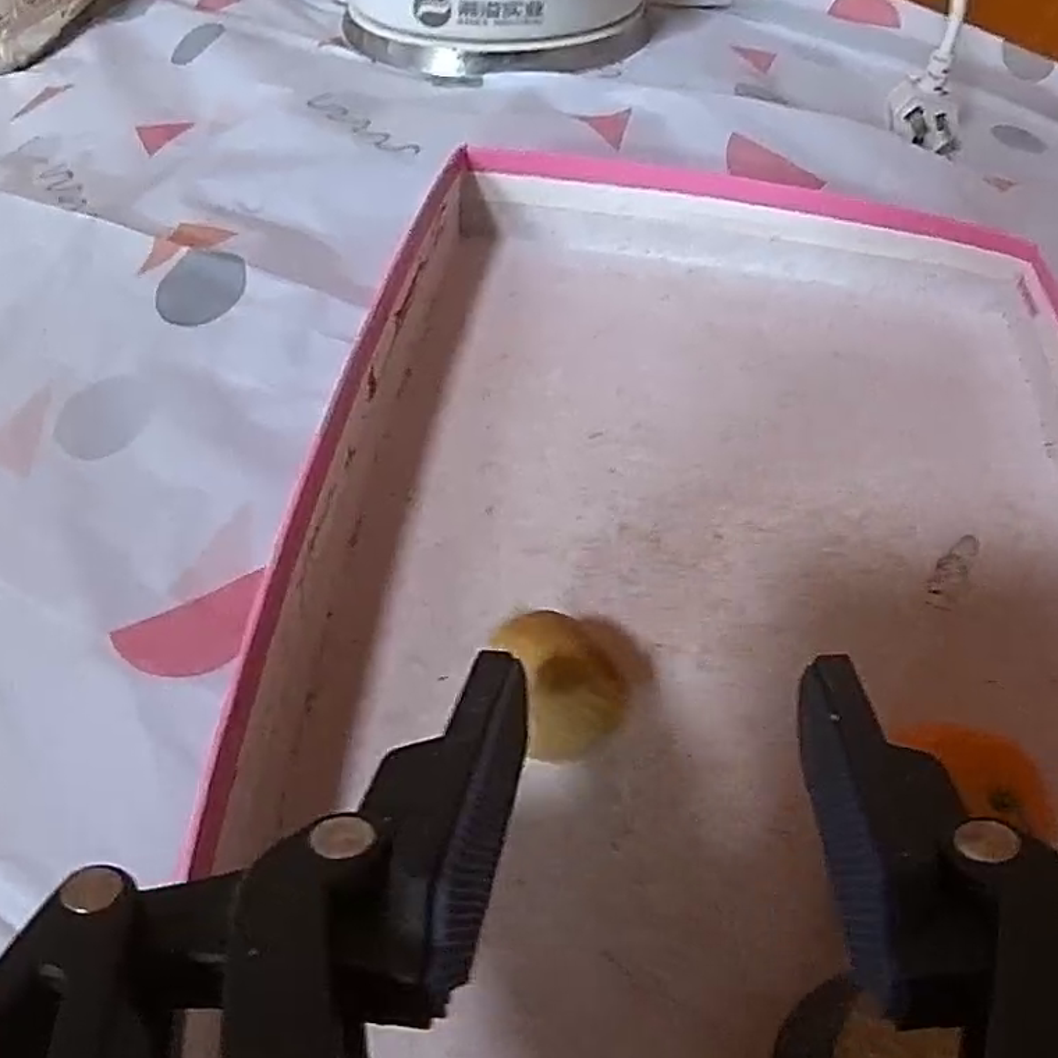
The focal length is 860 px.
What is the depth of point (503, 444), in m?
0.201
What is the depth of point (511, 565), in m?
0.179
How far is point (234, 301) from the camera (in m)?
0.222
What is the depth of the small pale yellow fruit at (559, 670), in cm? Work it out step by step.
Actual size ≈ 2.6 cm
Endpoints: (538, 610), (587, 751)
Size in pixels = √((587 - 538)² + (751 - 610)²) = 149 px
Depth = focal length · actual size / size in pixels = 860 · 2.6 / 149 = 15.0 cm
